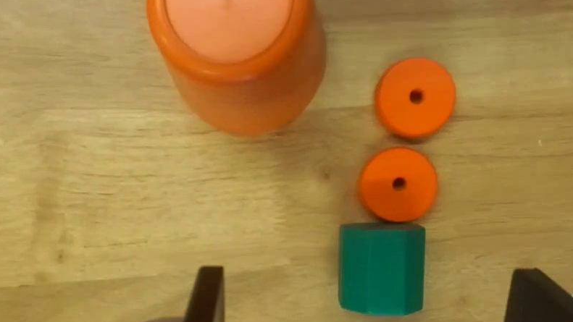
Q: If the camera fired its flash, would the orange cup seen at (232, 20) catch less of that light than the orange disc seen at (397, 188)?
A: no
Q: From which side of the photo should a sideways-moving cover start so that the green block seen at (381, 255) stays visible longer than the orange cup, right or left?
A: left
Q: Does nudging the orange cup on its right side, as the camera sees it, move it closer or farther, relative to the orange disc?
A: farther
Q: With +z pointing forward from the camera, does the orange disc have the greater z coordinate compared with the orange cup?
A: yes
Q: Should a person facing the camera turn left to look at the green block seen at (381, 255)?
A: yes
